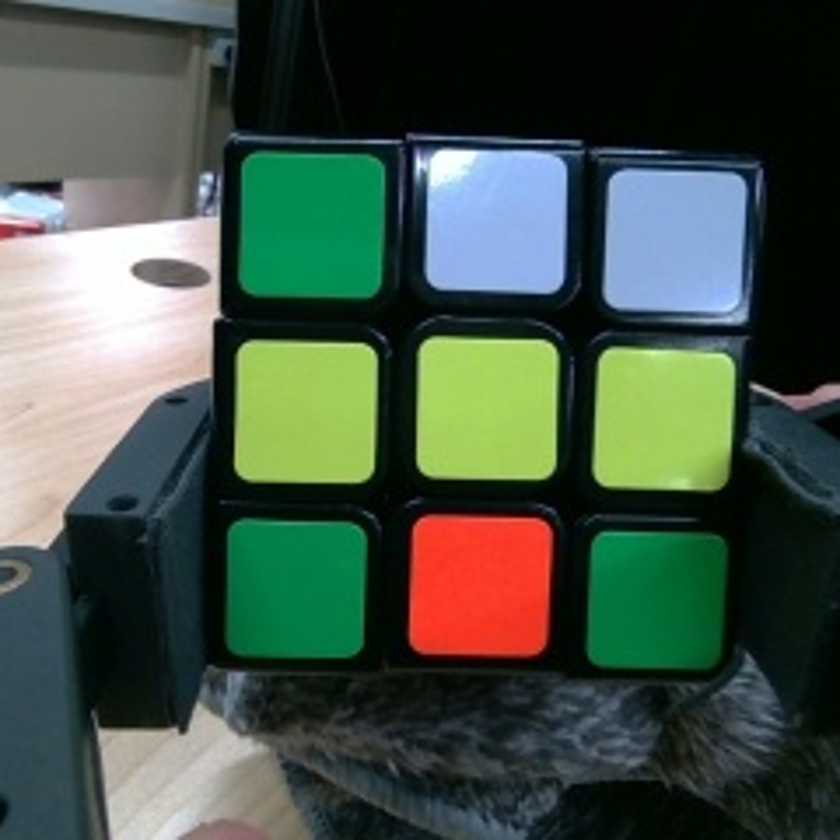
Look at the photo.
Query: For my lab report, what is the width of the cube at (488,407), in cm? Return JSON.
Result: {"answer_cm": 6}
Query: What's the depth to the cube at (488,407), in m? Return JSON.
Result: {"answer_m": 0.08}
